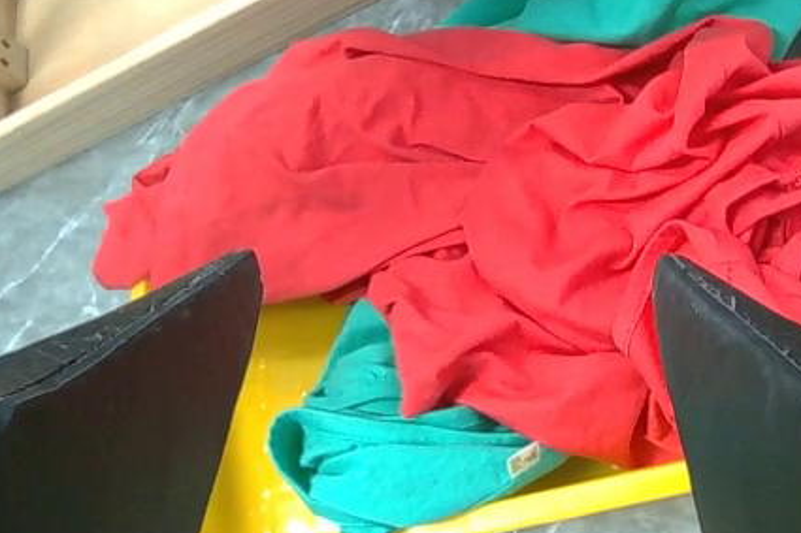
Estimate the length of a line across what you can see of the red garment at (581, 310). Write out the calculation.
True span ~ 19.6 cm
Edges: (573, 46), (586, 455)
Span in pixels = sqrt((586 - 573)**2 + (455 - 46)**2) = 409 px
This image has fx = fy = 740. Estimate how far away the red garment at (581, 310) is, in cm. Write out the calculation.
Depth = focal length * true span / span in pixels = 740 * 19.6 / 409 = 35.5 cm
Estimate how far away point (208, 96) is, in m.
0.559
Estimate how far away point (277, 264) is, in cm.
40.2
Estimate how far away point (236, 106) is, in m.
0.432
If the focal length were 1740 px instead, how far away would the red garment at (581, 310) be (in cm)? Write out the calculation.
Depth = focal length * true span / span in pixels = 1740 * 19.6 / 409 = 83.4 cm
